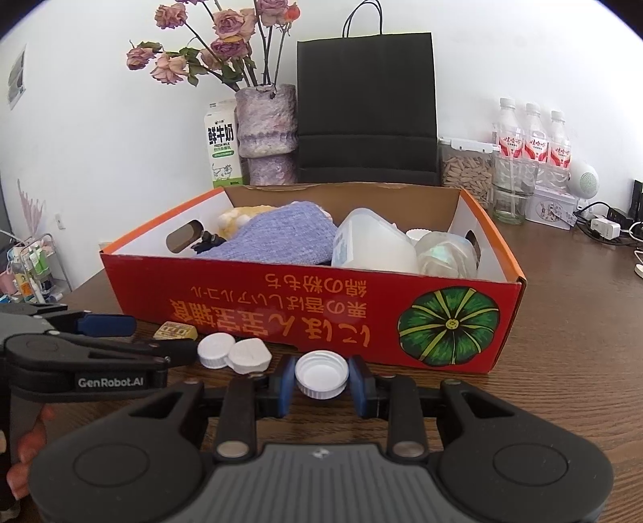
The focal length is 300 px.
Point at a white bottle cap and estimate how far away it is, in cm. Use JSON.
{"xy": [320, 371], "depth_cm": 12.9}
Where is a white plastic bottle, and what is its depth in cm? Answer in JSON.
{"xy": [537, 142], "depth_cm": 42.4}
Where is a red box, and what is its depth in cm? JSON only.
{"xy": [392, 318], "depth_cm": 16.5}
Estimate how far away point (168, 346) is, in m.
0.167
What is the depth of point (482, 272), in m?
0.203
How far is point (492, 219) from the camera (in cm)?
44.0
